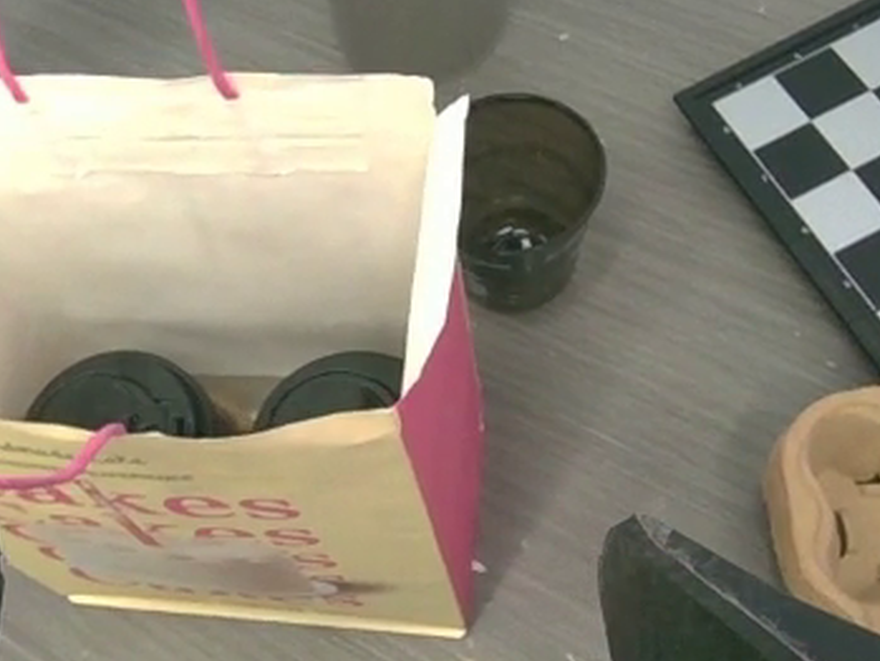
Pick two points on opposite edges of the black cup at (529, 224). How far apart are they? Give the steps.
Actual size ≈ 10.6 cm
Edge pixels: (524, 310), (539, 96)
Size in the image = √((539 - 524)² + (310 - 96)²) = 215 px
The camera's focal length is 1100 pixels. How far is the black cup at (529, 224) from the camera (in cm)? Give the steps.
Distance = focal length × actual size / size in the image = 1100 × 10.6 / 215 = 54.2 cm
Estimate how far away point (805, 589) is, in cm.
44.5
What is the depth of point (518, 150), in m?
0.548
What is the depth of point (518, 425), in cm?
56.4
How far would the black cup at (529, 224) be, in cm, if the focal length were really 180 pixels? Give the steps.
Distance = focal length × actual size / size in the image = 180 × 10.6 / 215 = 8.9 cm
